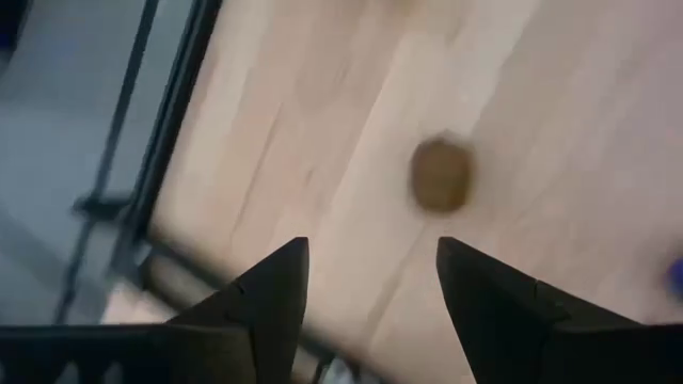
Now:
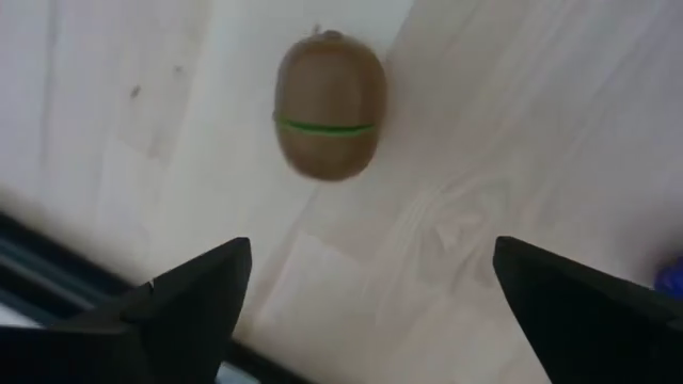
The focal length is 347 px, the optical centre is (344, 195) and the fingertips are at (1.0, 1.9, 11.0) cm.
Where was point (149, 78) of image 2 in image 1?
[321, 164]
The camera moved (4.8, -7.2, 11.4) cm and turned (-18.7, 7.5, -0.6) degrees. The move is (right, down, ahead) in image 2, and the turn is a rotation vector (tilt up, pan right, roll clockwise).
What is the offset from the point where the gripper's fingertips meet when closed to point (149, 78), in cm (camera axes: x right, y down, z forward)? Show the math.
Same point in image 1: (321, 164)
Lens distortion: small
With the camera's turn undone = (321, 164) rotated by (18.7, -7.5, 0.6) degrees = (271, 39)
Shift in x = 271 - 149 = 122 px
Pixels from centre = 271 - 344 = -73 px
Depth = (focal length × move right - pixels from centre × move ahead) / shift = (347 × 4.8 - (-73) × 11.4) / 122 = (1665.6 - (-832.2)) / 122 = 2497.8 / 122 = 20.5 cm
Right of the camera = (x - centre x) × depth / focal length = (149 - 344) × 20.5 / 347 = -11.5 cm
Down from the camera = (y - centre y) × depth / focal length = (78 - 195) × 20.5 / 347 = -6.9 cm
Offset = (right, down, depth) - fingertips = (-11.5, -6.9, 20.5) - (1.0, 1.9, 11.0) = (-12.5, -8.8, 9.5) cm
Between the fingers? no
